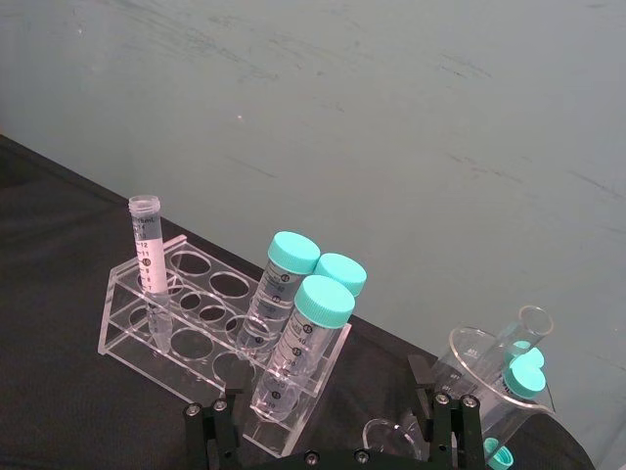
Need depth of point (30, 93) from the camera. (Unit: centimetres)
89.1 cm
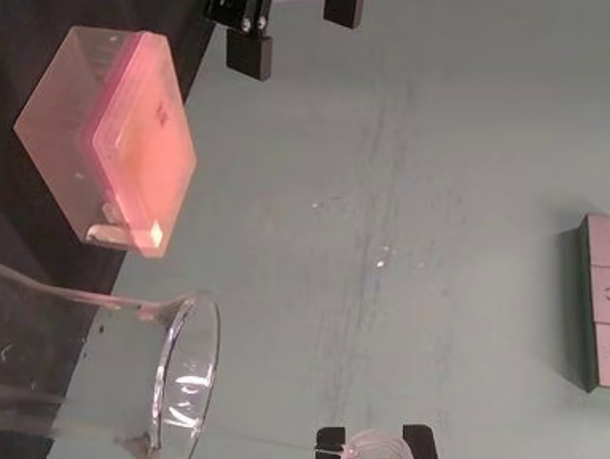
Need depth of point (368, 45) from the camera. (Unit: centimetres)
109.9 cm
